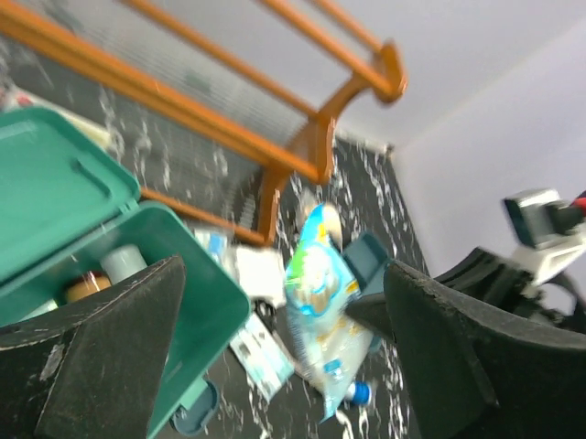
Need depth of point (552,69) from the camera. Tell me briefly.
Point (552,69) sits 0.76 metres from the camera.
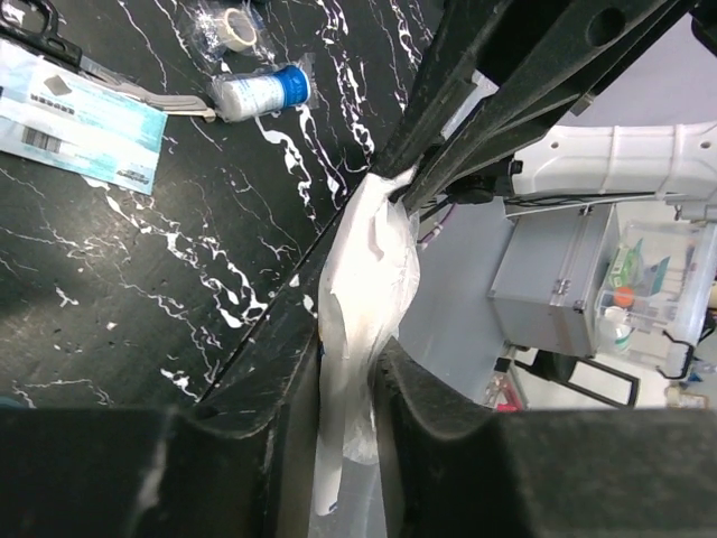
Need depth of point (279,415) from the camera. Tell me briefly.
Point (279,415) sits 0.07 metres from the camera.
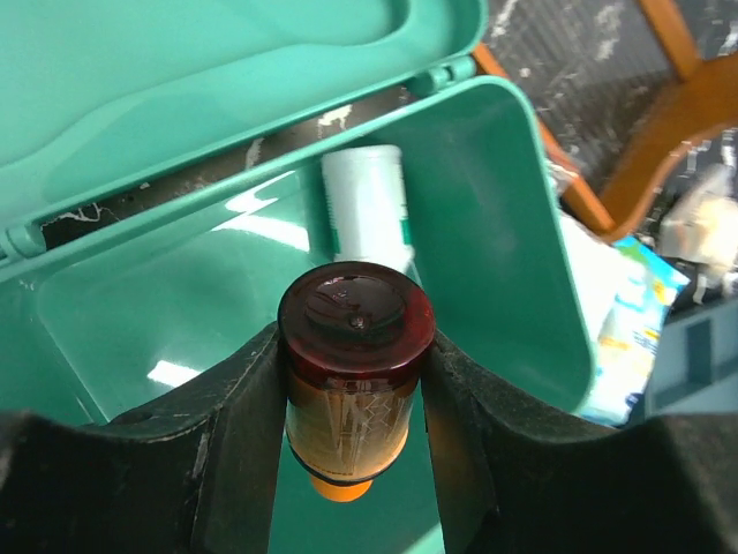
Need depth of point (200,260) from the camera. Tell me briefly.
Point (200,260) sits 0.24 metres from the camera.
